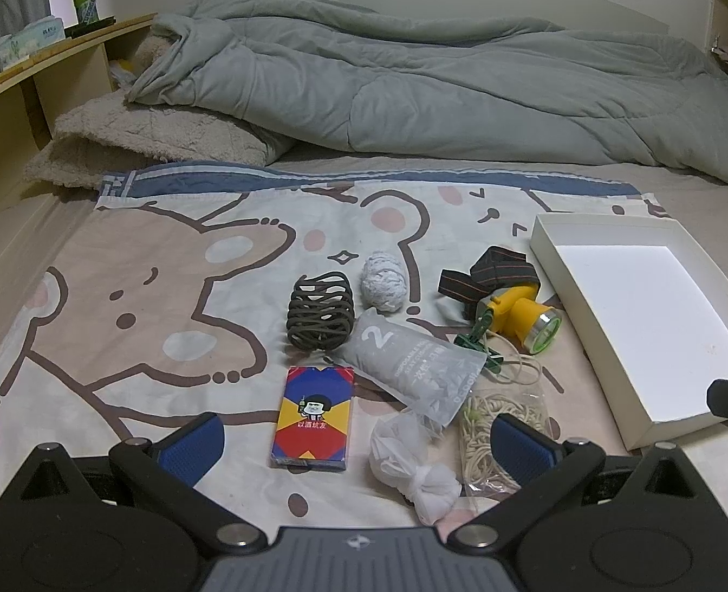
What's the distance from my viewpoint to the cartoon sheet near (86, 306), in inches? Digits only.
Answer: 15.5
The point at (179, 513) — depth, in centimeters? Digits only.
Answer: 6.3
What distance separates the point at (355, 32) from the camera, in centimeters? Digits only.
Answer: 91.0
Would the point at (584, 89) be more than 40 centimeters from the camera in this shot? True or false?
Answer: true
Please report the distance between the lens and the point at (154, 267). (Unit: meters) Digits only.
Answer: 0.434
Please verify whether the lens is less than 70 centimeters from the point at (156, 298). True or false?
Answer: true
